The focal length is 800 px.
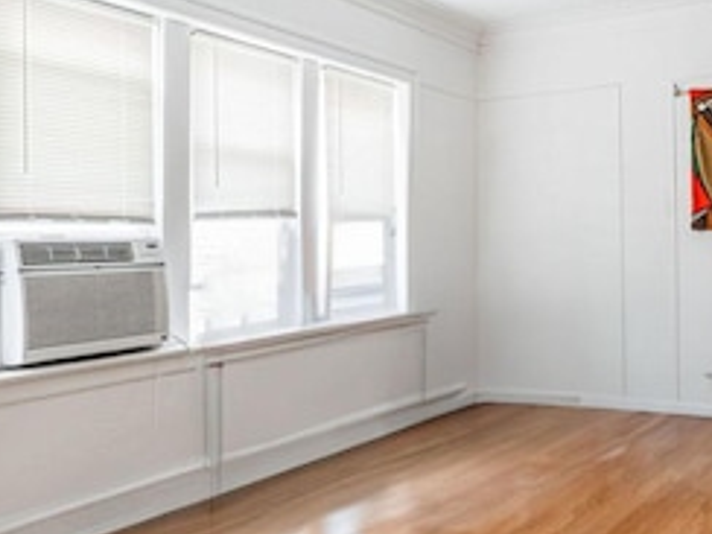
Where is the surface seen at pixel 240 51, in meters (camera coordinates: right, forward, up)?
(-0.58, 4.18, 1.13)

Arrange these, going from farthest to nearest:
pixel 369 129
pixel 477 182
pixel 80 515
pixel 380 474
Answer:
pixel 477 182 > pixel 369 129 > pixel 380 474 > pixel 80 515

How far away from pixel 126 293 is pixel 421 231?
2.50m

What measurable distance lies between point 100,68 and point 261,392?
175cm

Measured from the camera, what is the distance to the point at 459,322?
5.89 metres

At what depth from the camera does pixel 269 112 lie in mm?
4393

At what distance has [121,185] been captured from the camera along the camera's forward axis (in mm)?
3583

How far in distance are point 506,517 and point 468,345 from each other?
8.40ft

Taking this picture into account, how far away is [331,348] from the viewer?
4659 mm

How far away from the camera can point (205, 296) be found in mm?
4053

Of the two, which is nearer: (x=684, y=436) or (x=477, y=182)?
(x=684, y=436)

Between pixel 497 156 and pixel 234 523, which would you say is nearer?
pixel 234 523

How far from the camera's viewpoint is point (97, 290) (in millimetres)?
3334

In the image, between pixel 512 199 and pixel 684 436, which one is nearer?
pixel 684 436

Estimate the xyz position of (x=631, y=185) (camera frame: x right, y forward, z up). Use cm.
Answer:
(193, 540, 57)

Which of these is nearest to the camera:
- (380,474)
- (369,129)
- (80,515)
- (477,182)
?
(80,515)

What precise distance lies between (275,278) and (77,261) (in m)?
1.41

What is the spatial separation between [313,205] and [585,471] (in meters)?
2.10

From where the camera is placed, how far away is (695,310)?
518 cm

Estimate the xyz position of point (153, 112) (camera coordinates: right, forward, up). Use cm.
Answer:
(-91, 370, 71)

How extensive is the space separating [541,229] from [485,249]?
1.56ft

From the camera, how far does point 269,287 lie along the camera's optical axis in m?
4.49

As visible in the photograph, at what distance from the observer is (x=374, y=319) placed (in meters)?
4.97
